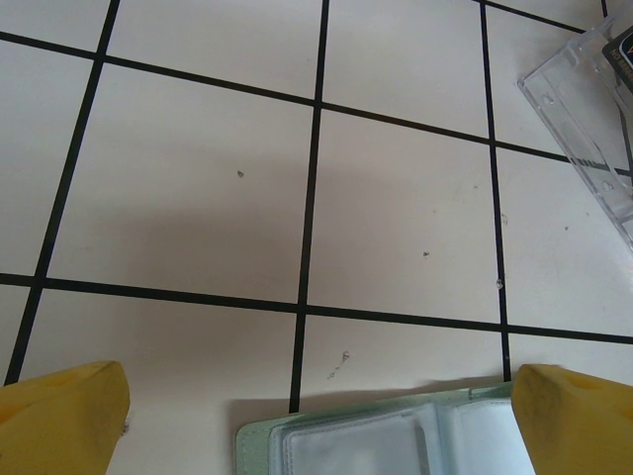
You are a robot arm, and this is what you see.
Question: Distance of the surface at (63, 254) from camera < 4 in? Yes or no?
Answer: No.

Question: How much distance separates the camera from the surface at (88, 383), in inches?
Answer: About 3.1 in.

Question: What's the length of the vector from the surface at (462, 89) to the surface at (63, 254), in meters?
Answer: About 0.212 m.

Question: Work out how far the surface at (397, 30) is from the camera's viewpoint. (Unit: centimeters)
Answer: About 21.8 cm.

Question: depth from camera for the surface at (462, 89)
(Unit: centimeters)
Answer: About 21.9 cm.

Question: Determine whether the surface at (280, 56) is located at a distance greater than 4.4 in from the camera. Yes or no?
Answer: Yes.

